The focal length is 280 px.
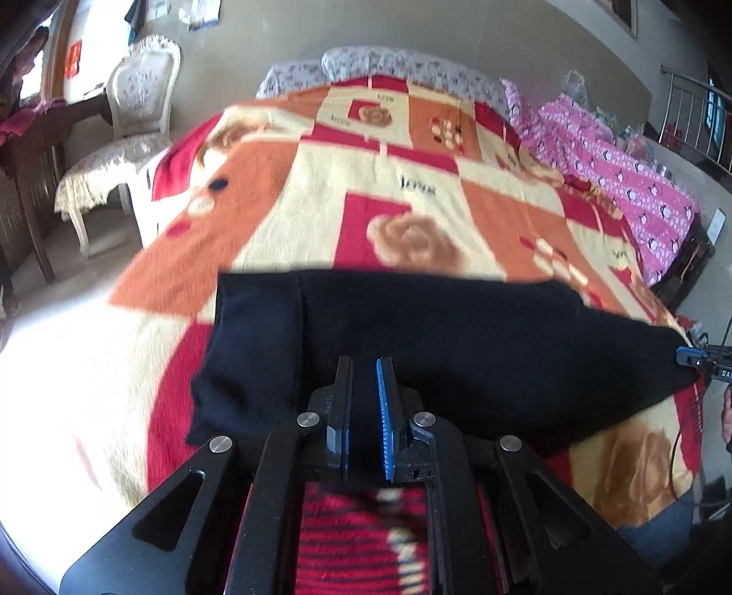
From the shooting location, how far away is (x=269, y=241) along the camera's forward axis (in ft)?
0.803

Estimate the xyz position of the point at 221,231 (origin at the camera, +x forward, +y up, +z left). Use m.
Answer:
(0.246, 0.065, 0.138)

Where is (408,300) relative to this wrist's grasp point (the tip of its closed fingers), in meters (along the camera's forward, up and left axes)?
(0.041, 0.033, -0.028)

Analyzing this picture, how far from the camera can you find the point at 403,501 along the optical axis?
0.110 m

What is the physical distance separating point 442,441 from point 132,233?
1.563m

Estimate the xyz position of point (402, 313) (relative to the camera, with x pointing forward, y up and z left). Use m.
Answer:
(0.165, -0.009, -0.024)

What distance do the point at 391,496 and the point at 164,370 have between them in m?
0.143

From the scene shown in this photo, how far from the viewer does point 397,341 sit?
15.3 cm

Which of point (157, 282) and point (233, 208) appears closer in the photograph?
point (157, 282)

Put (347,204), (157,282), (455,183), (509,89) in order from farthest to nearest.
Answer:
(509,89) > (455,183) > (347,204) > (157,282)

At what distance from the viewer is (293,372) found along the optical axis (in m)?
0.130

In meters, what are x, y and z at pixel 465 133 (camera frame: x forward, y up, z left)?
(0.769, 0.544, -0.340)

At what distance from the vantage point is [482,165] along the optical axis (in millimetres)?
436

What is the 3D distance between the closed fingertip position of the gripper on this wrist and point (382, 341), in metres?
0.027

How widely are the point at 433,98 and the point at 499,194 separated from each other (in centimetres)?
64.4

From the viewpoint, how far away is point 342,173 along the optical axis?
35.9cm

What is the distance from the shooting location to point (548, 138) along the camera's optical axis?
36.33 inches

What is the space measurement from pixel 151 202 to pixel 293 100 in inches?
19.45

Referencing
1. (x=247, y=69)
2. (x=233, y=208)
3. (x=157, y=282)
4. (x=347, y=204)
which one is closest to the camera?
(x=157, y=282)

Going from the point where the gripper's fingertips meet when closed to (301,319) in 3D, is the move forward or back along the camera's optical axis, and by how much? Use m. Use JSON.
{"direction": "forward", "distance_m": 0.023}

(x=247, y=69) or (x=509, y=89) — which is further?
(x=247, y=69)

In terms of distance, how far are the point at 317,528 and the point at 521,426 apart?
4.73 inches

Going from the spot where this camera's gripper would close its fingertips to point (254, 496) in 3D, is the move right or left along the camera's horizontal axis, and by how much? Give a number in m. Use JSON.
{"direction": "left", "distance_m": 0.023}

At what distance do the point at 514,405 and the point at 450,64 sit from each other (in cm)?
124.6

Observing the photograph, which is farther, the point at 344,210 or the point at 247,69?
the point at 247,69

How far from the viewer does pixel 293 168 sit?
13.77 inches

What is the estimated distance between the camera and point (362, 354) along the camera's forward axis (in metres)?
0.145
